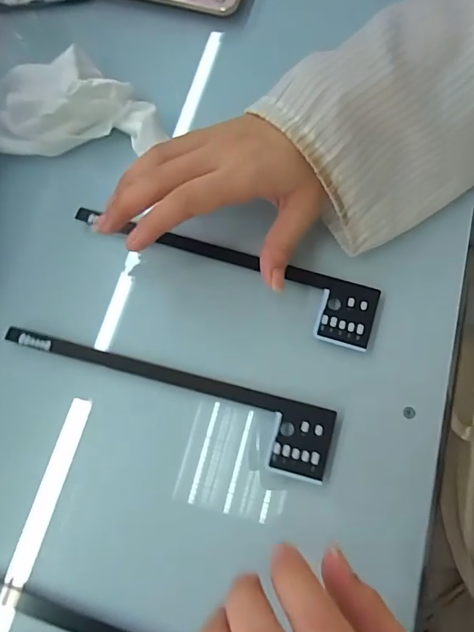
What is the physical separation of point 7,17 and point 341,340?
1.318 ft

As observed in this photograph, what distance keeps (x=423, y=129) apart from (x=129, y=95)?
221 millimetres

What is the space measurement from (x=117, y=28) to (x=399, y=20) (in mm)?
259

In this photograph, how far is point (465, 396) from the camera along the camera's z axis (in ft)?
1.136

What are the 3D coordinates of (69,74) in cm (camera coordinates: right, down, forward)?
(-11.6, -17.0, 33.9)

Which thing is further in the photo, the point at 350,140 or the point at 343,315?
the point at 343,315

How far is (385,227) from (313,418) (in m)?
0.133

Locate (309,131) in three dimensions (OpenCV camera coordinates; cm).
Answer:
(4.4, -10.9, 27.0)

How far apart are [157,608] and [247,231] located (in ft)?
0.798

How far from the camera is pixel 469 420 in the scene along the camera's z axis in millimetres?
339

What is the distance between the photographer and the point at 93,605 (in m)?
0.262

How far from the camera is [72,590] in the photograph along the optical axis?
26.5 centimetres

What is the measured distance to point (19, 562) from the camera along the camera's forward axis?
0.273m

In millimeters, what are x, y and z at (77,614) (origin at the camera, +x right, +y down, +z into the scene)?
(-88, 168, 260)

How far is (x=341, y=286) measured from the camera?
12.08 inches

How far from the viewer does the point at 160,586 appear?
10.49 inches

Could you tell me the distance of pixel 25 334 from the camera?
31.5 cm

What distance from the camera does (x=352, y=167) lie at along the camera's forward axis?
0.274 m

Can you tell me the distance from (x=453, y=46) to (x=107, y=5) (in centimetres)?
29.6
